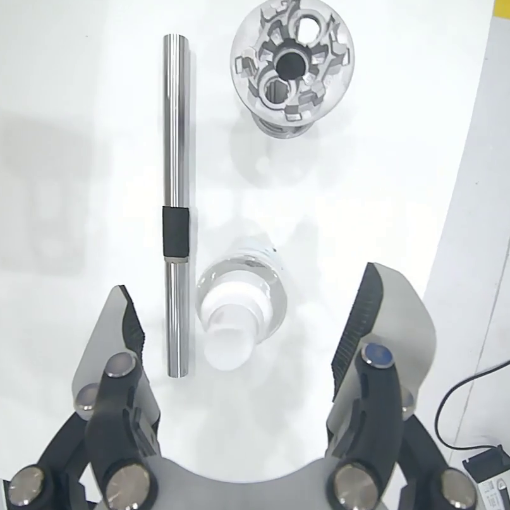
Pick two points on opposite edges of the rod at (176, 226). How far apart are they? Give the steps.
True size ≈ 23.3 cm
Endpoints: (176, 34), (176, 376)
Size in the image = 376 − 34 = 342 px
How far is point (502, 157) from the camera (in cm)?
73.9
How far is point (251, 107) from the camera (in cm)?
15.3
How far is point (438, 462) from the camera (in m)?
0.074
